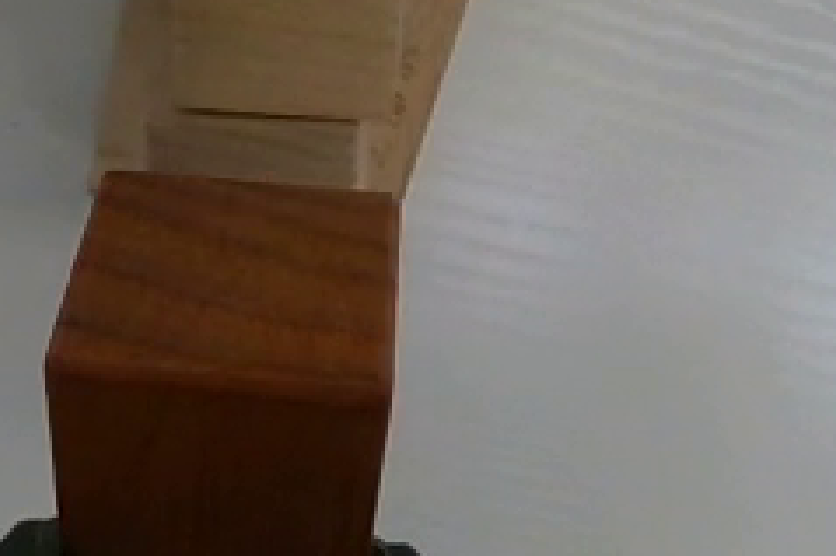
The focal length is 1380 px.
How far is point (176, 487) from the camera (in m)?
0.124
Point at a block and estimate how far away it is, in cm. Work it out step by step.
Location: (222, 358)
Edge pixels: (52, 456), (376, 485)
Apparent size = sqrt((376 - 52)^2 + (485 - 456)^2) = 325 px
Real size: about 2.9 cm
Depth = focal length * real size / apparent size = 1380 * 2.9 / 325 = 12.3 cm
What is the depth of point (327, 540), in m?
0.126
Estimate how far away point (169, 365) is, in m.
0.115
